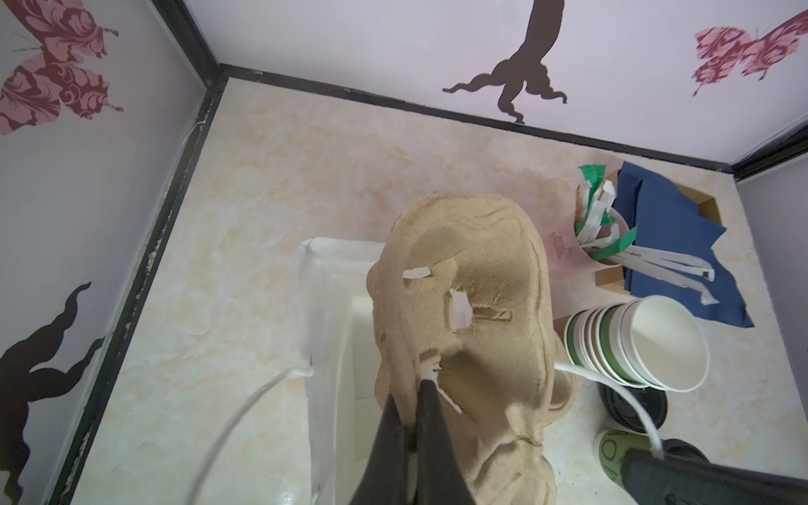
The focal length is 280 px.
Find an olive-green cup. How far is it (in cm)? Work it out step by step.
Position in the image: (612, 442)
Endpoints: (604, 471), (630, 433)
Apparent size = sqrt((630 - 604)^2 + (471 - 433)^2) = 46 px
True size ≈ 6.5 cm
Depth = focal length * true size / apparent size = 280 * 6.5 / 46 = 39.6 cm
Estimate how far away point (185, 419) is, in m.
0.37
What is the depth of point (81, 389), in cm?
39.8
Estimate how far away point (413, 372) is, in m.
0.08
